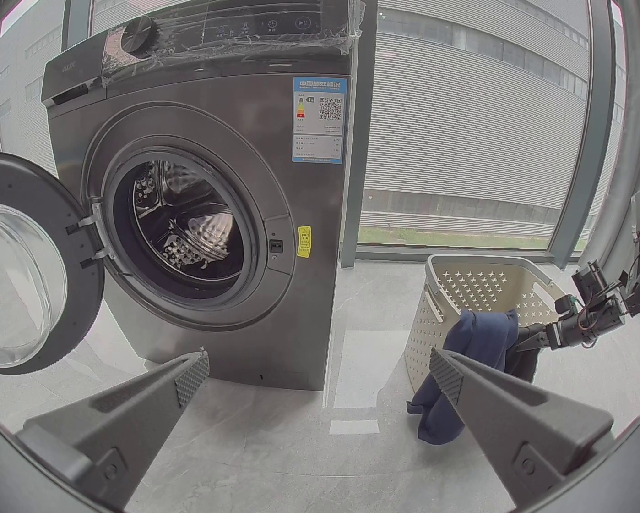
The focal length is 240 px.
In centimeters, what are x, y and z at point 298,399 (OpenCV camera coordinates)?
(-5.9, 40.2, 61.4)

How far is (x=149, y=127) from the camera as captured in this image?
280mm

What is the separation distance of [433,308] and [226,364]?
1.750ft

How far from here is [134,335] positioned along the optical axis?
56.0 cm

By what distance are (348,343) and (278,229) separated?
22.39 inches

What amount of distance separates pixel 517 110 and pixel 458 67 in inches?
16.15

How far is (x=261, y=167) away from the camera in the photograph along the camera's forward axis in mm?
311

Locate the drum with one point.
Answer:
[186,226]

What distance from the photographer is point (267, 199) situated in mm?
340

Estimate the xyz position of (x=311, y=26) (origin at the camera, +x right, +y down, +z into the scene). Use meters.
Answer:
(-0.008, -0.267, 0.202)

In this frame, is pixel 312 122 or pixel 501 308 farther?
pixel 501 308

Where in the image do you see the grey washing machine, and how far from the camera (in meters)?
(241, 157), 0.307 meters

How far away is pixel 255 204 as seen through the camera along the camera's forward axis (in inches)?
13.72

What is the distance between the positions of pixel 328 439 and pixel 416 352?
0.329m

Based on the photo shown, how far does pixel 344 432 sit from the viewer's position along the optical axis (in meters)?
0.540

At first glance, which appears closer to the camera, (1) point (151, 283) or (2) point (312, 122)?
(2) point (312, 122)

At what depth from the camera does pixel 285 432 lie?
53.2 centimetres

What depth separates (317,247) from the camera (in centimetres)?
37.3

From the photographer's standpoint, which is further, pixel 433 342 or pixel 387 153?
pixel 387 153
